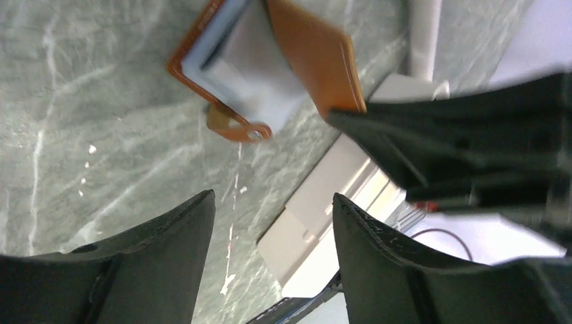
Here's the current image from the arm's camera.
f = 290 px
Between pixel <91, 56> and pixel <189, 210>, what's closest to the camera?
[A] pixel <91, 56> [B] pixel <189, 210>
B
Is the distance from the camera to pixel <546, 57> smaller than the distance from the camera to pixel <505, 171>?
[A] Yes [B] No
B
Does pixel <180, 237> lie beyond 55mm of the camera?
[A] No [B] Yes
B
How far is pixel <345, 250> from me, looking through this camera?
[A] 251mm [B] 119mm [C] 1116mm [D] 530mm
B
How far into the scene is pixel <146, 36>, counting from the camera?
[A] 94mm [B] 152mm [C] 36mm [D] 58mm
B
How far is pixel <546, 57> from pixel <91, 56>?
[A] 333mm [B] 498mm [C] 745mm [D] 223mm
C
